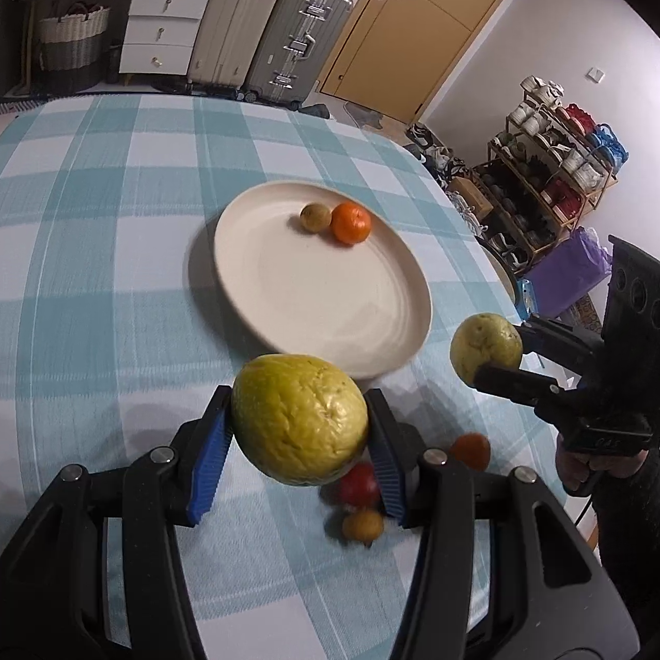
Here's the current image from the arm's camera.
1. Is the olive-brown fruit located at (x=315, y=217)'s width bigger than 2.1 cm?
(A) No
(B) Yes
(B)
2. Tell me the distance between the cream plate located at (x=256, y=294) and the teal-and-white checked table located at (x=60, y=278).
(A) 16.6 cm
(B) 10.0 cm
(A)
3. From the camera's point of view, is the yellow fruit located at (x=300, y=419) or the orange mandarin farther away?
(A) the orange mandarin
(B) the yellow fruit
(A)
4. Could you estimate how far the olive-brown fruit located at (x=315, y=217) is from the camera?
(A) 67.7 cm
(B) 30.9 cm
(B)
